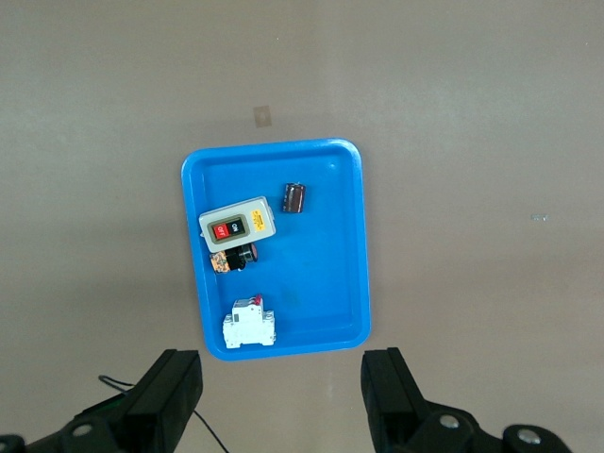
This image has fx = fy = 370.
the blue tray near 340,312 depth (from camera) - 61.1 cm
closer: pixel 548,377 or pixel 233,171 - Pixel 233,171
camera depth of pixel 473,440 - 11.8 cm
depth at pixel 419,380 - 64.2 cm
Distance (pixel 419,380, the blue tray near 340,312) - 19.5 cm
camera-to-pixel 373,310 distance - 61.3 cm
depth of pixel 435,111 - 56.2 cm
pixel 575,418 z distance from camera - 67.2 cm
